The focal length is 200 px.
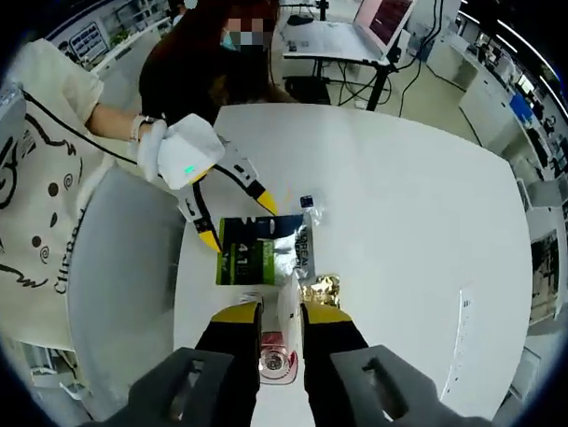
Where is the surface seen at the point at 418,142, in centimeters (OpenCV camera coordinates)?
(34.8, -18.5, 40.1)

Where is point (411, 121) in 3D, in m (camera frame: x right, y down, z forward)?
(0.362, -0.260, 0.428)

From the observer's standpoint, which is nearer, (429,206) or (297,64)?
(429,206)

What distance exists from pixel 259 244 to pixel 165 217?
0.599ft

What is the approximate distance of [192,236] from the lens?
0.328 m

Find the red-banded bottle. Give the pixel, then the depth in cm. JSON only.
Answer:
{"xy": [273, 358], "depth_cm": 12.4}

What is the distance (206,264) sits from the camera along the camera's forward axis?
1.017 ft

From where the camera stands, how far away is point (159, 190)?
293 millimetres

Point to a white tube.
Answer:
(288, 307)

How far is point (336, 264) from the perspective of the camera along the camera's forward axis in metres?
0.306

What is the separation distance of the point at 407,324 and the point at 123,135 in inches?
22.66

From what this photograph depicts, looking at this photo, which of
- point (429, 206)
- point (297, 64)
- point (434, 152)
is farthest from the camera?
point (297, 64)

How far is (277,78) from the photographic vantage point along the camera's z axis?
1519 millimetres

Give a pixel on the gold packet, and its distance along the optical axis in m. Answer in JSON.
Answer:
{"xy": [320, 291], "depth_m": 0.290}

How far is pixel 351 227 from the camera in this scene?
0.328m

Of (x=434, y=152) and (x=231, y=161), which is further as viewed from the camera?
(x=434, y=152)

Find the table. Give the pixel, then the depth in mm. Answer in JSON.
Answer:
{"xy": [406, 197], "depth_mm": 346}

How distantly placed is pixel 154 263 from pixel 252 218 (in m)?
0.208

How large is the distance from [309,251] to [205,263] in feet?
0.578

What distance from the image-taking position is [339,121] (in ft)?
1.371

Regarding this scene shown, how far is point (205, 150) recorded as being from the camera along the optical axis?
16.5cm

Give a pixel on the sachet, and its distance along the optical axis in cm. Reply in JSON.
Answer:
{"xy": [263, 249], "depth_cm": 31.6}
